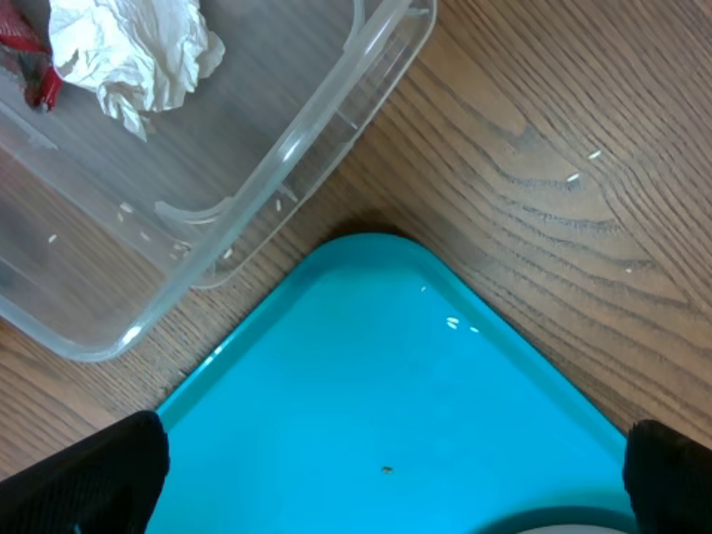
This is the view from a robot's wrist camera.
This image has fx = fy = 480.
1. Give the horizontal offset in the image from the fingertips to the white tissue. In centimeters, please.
10.6 to the left
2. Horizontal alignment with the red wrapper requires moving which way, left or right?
left
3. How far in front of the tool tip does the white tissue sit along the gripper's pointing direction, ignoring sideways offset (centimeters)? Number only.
13.6
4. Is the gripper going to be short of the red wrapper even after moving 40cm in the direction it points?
nope
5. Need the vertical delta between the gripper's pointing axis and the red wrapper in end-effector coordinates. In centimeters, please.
7.2 up
